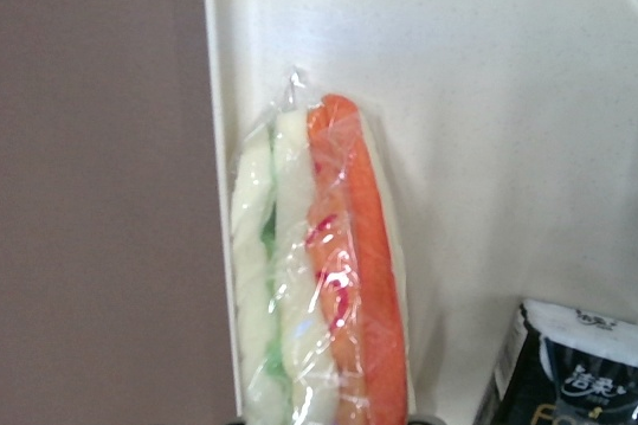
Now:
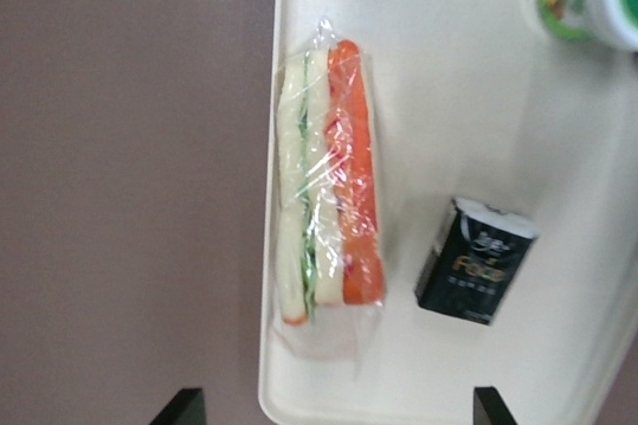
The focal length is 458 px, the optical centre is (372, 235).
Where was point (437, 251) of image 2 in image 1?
[499, 389]
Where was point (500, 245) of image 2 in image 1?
[608, 386]
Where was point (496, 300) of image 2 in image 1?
out of view
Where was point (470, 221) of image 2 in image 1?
[554, 348]
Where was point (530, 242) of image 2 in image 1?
out of view
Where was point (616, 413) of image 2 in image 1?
out of view
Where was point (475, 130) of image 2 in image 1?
[550, 193]
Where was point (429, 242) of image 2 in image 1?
[486, 368]
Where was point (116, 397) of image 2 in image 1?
out of view
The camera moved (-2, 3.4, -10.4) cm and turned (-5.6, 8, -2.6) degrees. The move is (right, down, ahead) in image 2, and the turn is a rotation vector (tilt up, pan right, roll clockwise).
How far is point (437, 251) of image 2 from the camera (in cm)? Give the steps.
Same point in image 1: (499, 389)
Lens distortion: small
Without the rotation = (499, 389) rotated by (5.6, -8, 2.6) degrees = (424, 341)
Parallax in y = 341 - 251 = 90 px
Pixels from centre = 341 - 235 = 106 px
Depth = (focal length × move down - pixels from centre × move ahead) / parallax = (458 × 3.4 - 106 × (-10.4)) / 90 = (1557.2 - (-1102.4)) / 90 = 2659.6 / 90 = 29.6 cm
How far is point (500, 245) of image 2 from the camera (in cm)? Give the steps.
Same point in image 1: (608, 386)
Lens distortion: small
Without the rotation = (608, 386) rotated by (5.6, -8, 2.6) degrees = (522, 339)
Parallax in y = 339 - 245 = 94 px
Pixels from centre = 339 - 235 = 104 px
Depth = (focal length × move down - pixels from centre × move ahead) / parallax = (458 × 3.4 - 104 × (-10.4)) / 94 = (1557.2 - (-1081.6)) / 94 = 2638.8 / 94 = 28.1 cm
